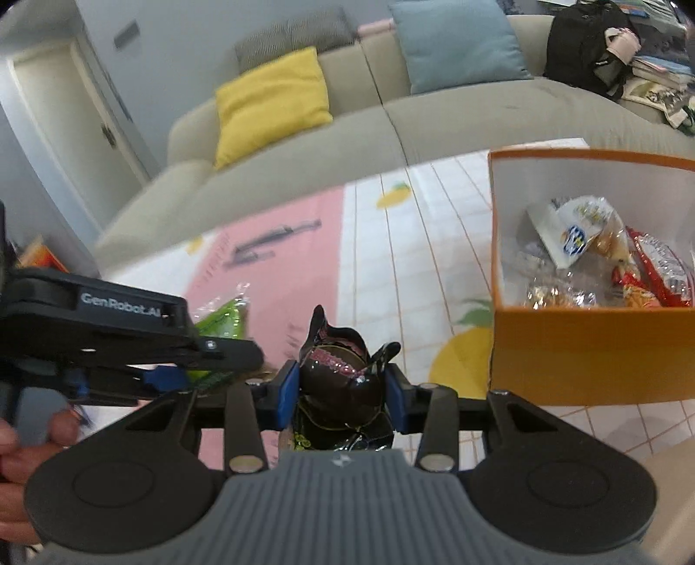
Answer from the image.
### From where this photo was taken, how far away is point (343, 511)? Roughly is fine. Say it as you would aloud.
Forty-four millimetres.

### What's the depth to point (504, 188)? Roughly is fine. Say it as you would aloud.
Three hundred three millimetres.

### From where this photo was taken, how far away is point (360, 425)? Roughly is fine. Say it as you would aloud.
One hundred twenty-seven millimetres.

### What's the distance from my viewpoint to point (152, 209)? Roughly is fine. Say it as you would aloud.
Nine hundred forty-four millimetres.

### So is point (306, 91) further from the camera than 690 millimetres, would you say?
Yes.

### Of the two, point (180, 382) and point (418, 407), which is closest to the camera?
Point (418, 407).

